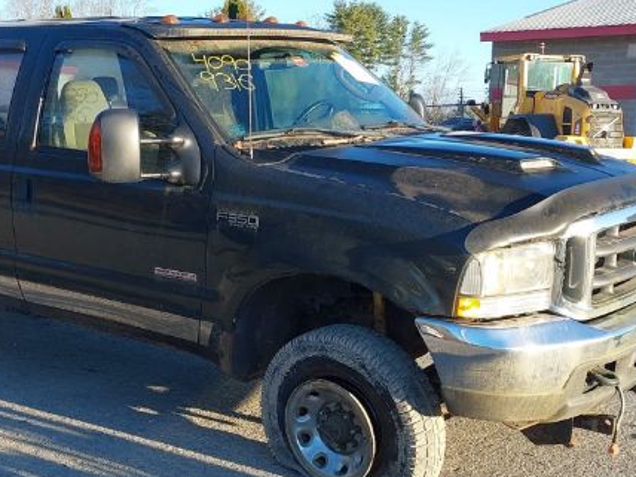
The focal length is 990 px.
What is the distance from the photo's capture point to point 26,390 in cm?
561

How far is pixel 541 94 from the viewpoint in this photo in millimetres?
21533

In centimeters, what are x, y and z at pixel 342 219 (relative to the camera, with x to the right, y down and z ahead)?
(10, -8, 403)

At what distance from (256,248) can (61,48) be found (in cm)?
170

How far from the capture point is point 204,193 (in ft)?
14.6

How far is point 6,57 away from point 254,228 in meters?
2.02

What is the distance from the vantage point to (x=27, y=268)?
17.1ft

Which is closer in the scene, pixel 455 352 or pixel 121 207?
pixel 455 352

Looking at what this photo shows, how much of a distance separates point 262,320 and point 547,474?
148 cm

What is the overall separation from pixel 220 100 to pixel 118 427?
1757mm

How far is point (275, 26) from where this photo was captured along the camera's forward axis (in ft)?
18.0

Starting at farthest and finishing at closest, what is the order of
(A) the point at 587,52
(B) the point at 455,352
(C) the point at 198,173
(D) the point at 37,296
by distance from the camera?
(A) the point at 587,52, (D) the point at 37,296, (C) the point at 198,173, (B) the point at 455,352

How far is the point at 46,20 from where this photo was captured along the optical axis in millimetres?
5585

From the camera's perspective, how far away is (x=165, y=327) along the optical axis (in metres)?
4.76

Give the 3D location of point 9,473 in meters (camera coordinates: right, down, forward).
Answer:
(-1.41, 1.07, 4.35)

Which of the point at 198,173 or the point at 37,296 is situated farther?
the point at 37,296

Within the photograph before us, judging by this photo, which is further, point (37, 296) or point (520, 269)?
point (37, 296)

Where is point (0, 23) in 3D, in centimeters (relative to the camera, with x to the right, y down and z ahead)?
(-183, -124, 563)

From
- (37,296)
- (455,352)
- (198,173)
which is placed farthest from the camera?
(37,296)

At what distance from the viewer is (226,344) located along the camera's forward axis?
4510 millimetres

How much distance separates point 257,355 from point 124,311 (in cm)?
76

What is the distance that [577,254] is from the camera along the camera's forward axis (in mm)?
3935

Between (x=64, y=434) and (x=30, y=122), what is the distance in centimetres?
164
